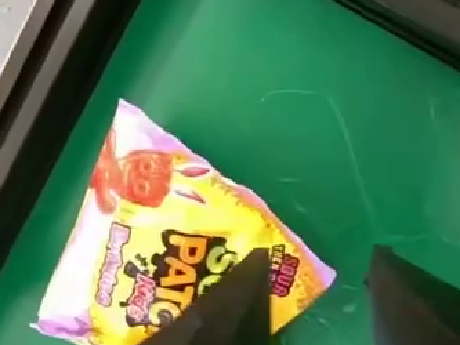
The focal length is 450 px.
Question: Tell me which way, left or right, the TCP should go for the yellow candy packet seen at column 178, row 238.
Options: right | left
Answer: left

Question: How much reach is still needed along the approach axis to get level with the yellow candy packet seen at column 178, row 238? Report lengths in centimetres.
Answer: 1.4 centimetres

